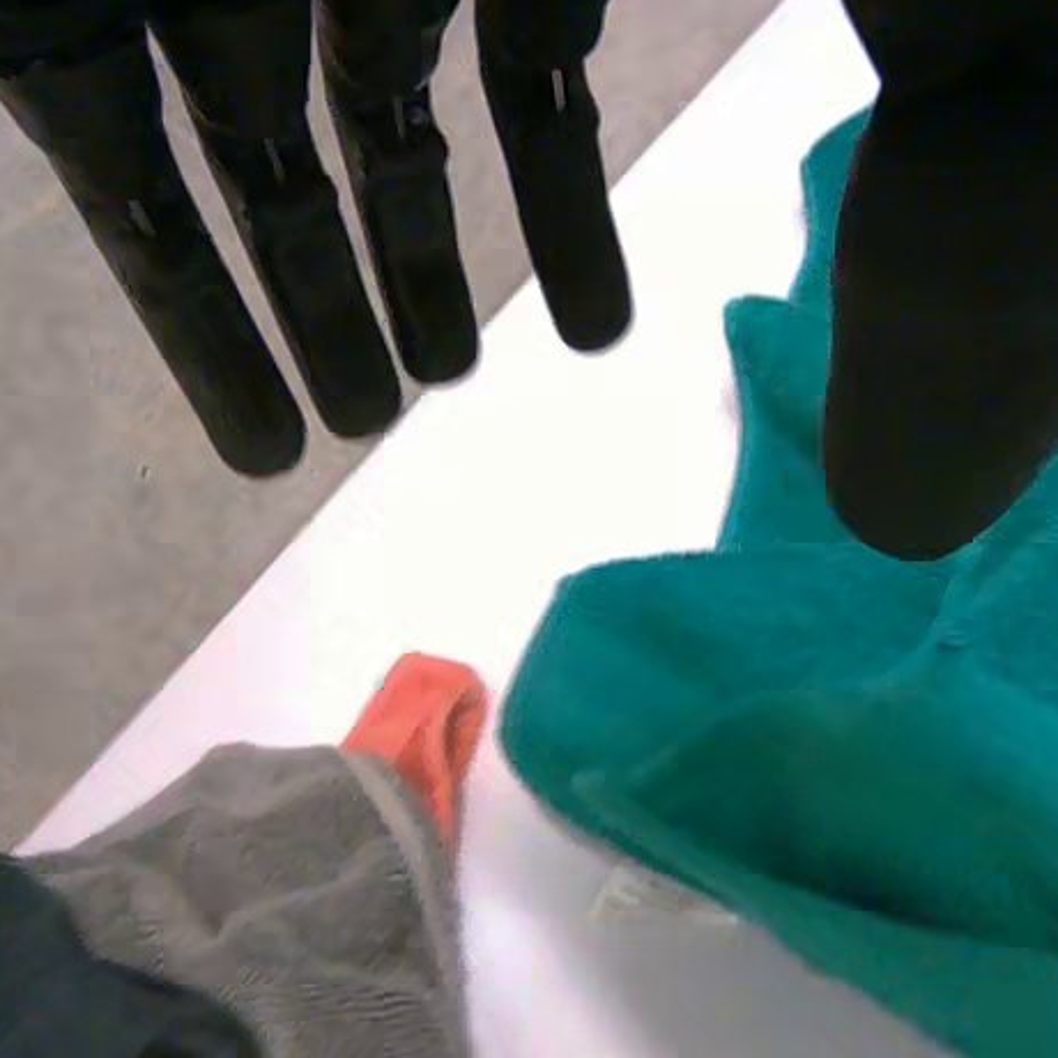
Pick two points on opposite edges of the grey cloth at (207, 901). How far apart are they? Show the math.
True size: about 11.6 cm
Edges: (70, 901), (454, 901)
Apparent size = 454 - 70 = 384 px
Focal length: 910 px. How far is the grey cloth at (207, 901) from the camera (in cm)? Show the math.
Distance = focal length * true size / apparent size = 910 * 11.6 / 384 = 27.5 cm
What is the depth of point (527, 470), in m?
0.491
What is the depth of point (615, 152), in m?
0.744
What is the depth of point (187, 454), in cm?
61.7
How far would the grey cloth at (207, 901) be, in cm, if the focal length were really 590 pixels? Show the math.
Distance = focal length * true size / apparent size = 590 * 11.6 / 384 = 17.8 cm
